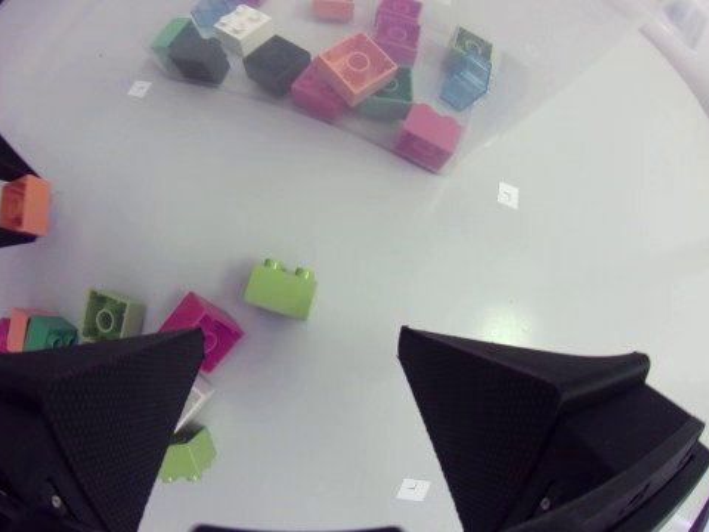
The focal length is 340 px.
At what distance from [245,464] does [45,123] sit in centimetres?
32.3

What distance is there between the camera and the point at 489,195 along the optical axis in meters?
0.204

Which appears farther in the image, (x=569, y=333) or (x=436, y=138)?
(x=569, y=333)

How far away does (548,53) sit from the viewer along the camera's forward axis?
0.078 meters

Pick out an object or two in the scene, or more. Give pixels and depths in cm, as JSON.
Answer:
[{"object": "lime brick", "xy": [282, 288], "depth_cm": 15.2}]

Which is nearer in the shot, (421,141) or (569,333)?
(421,141)

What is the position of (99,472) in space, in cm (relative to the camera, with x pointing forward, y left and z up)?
(4.2, 4.7, -4.2)

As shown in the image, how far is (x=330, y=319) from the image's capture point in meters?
0.182

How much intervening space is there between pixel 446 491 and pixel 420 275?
13.9 cm

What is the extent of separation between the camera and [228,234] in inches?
7.24

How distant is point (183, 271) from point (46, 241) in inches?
4.98

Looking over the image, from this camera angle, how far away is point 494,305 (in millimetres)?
193

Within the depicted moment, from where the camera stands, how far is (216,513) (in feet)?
0.511

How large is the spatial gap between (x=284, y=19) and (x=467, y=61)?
0.077 m

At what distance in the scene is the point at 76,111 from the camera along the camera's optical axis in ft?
0.611

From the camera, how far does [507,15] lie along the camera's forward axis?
0.071 m

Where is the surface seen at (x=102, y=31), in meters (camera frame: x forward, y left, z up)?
(0.202, 0.242, 0.236)
